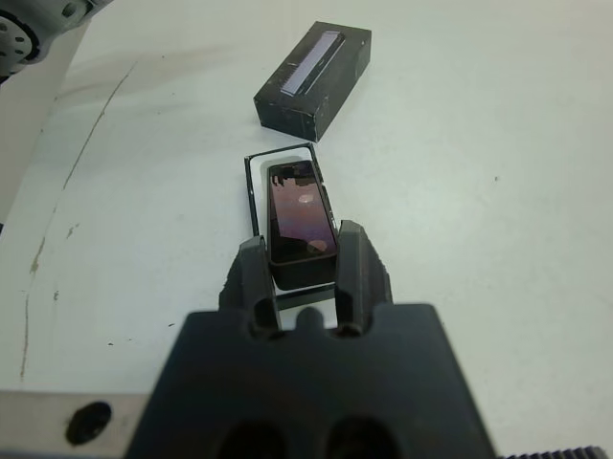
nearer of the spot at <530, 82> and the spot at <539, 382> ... the spot at <539, 382>
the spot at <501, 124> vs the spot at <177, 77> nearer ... the spot at <501, 124>
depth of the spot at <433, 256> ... 17.8 centimetres
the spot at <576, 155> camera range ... 20.6 centimetres
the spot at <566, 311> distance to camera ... 15.8 centimetres
